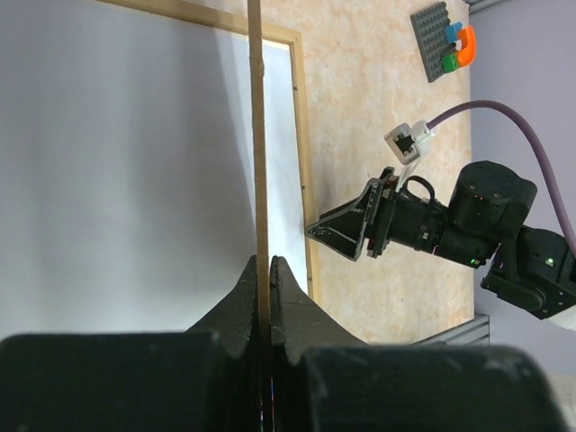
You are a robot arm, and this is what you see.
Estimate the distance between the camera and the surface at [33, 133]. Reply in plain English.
The depth of the surface at [33, 133] is 12.9 inches.
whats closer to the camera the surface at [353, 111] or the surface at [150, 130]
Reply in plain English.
Measured from the camera, the closer of the surface at [353, 111] and the surface at [150, 130] is the surface at [150, 130].
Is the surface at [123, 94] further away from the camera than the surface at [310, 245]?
nope
